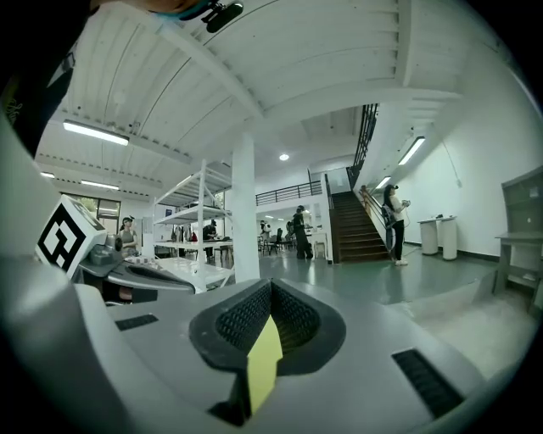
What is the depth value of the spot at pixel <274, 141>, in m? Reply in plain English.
The spot at pixel <274, 141> lies at roughly 5.75 m from the camera.
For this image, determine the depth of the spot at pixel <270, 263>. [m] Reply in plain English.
From where the picture was taken, the spot at pixel <270, 263> is about 3.49 m away.
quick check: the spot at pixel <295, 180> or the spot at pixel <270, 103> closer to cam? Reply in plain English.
Of the spot at pixel <295, 180> and the spot at pixel <270, 103>, the camera is closer to the spot at pixel <270, 103>.
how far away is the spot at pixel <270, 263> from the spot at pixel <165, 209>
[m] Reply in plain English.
Between the spot at pixel <165, 209> and the spot at pixel <270, 263>, the distance is 5.25 m.
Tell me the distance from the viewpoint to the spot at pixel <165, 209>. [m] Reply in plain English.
The spot at pixel <165, 209> appears at a camera distance of 4.89 m.
